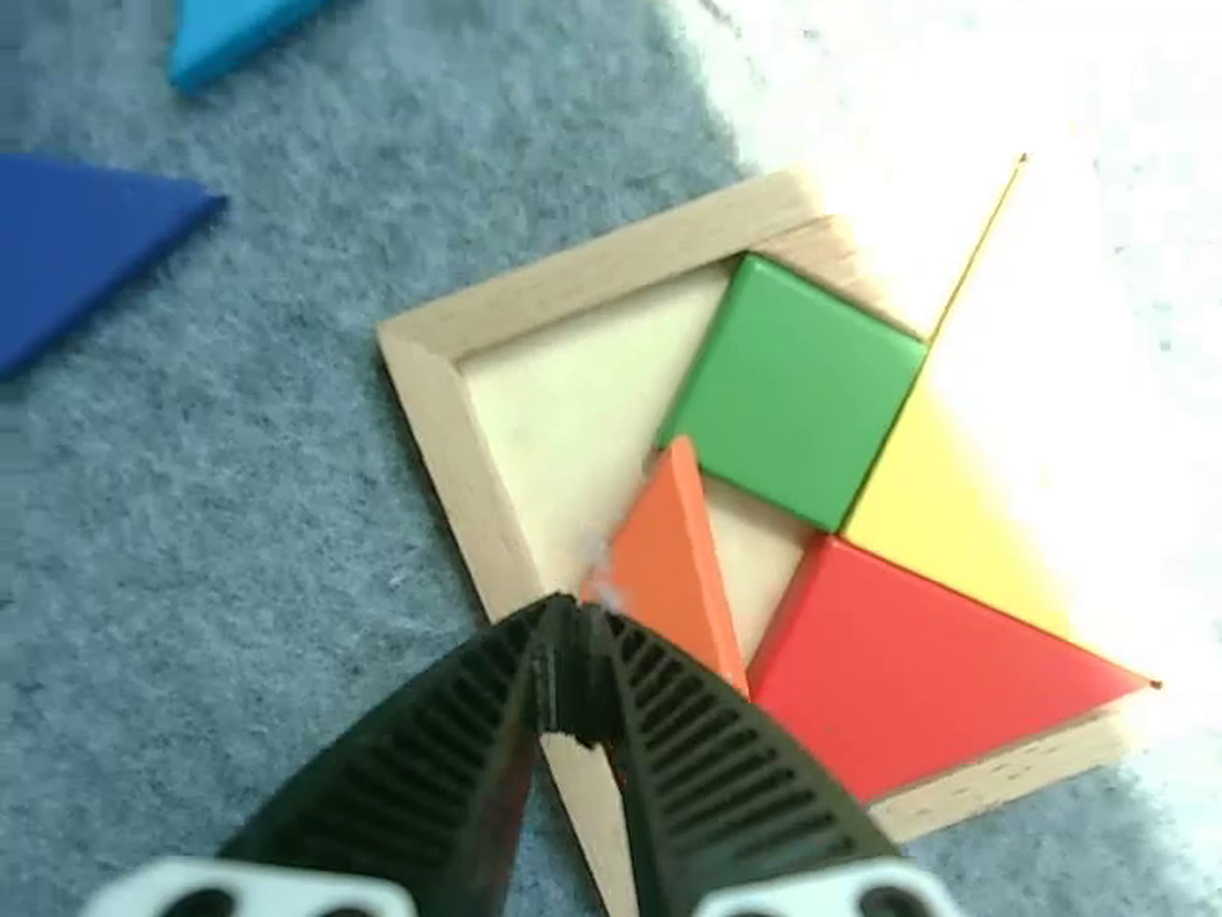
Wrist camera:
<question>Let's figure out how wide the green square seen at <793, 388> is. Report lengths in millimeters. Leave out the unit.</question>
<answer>36</answer>
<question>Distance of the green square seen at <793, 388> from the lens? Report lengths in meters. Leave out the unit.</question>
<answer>0.146</answer>
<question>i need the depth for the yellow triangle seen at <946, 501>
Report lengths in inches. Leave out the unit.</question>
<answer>5.9</answer>
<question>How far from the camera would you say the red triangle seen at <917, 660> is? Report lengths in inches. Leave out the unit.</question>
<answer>6.1</answer>
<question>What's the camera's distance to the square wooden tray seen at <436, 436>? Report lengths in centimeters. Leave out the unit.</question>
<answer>14.6</answer>
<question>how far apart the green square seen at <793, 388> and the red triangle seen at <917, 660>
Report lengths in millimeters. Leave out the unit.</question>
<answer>54</answer>
